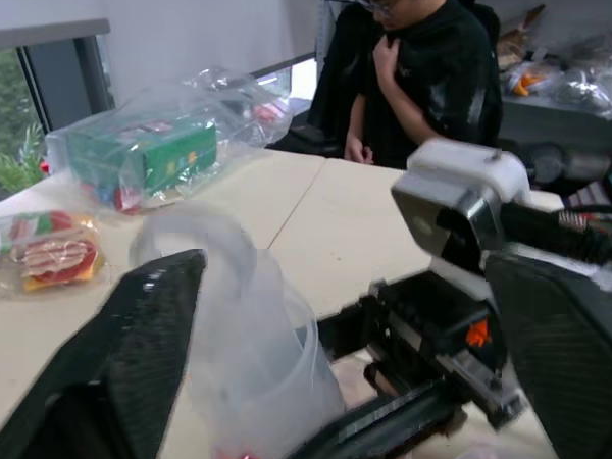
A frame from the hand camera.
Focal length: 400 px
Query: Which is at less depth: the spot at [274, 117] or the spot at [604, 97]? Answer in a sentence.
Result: Checking the spot at [274, 117] against the spot at [604, 97], the one with less depth is the spot at [274, 117].
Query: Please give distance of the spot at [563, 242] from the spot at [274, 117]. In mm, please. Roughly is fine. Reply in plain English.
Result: Straight-line distance, the spot at [563, 242] to the spot at [274, 117]: 607 mm.
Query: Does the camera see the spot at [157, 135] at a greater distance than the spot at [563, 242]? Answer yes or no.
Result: yes
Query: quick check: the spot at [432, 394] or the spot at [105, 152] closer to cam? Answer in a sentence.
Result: Looking at the spot at [432, 394] and the spot at [105, 152], the camera sits closer to the spot at [432, 394].
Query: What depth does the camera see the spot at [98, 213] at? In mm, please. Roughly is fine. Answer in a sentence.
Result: The z-distance from the camera to the spot at [98, 213] is 515 mm.
